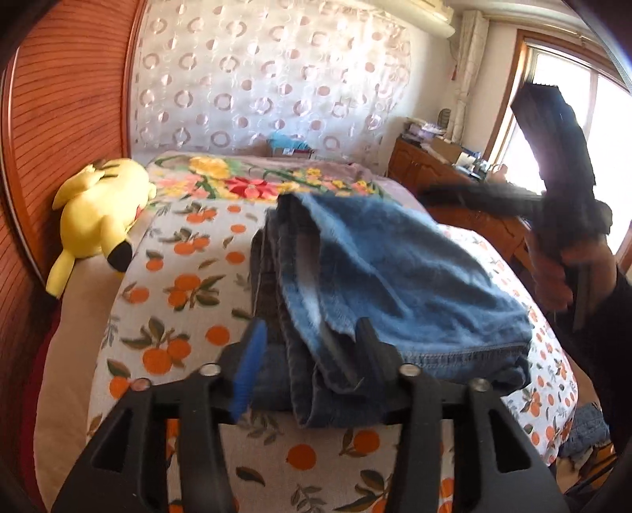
### Out of the wooden cabinet at [434, 173] and the spot at pixel [388, 417], which is closer in?
Options: the wooden cabinet at [434, 173] | the spot at pixel [388, 417]
the spot at pixel [388, 417]

### The blue jeans at [379, 284] closer than the spot at pixel [244, 272]?
Options: No | Yes
Yes

### Looking at this photo, would you say the spot at pixel [400, 116] is nearer to the camera than the spot at pixel [358, 205]?
Options: Yes | No
No

### distance camera the spot at pixel [448, 87]
Options: 2.85 metres | 5.24 metres | 0.84 metres | 1.55 metres
1.55 metres

